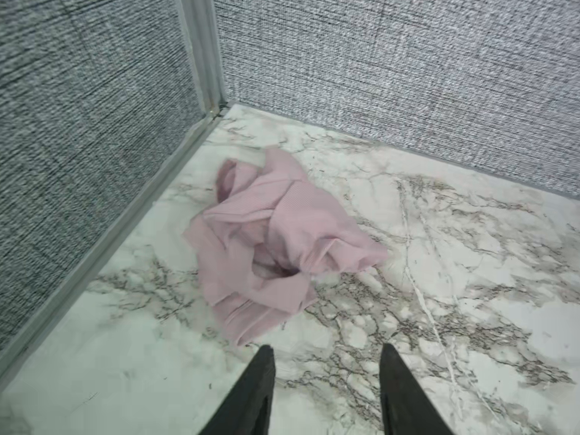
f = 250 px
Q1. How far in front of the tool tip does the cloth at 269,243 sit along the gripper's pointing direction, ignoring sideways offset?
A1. 0.186 metres.

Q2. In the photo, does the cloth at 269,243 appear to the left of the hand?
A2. Yes.

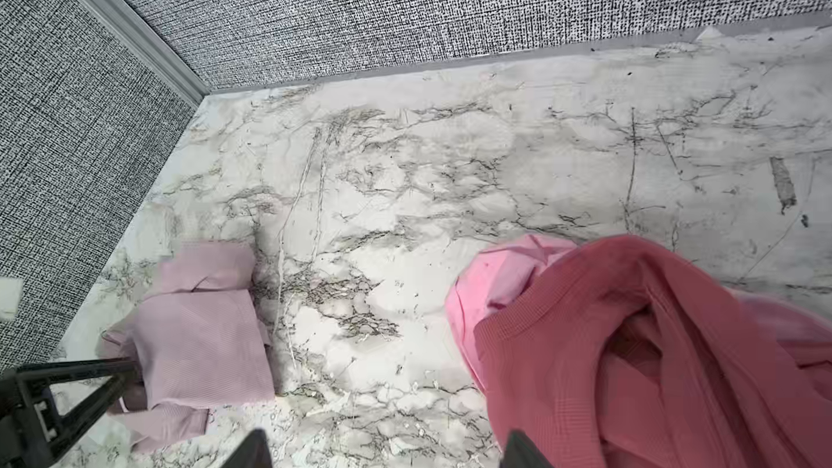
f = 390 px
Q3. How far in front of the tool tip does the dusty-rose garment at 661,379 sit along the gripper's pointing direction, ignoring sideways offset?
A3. 0.075 metres.

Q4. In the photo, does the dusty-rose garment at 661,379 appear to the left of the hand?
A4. No.

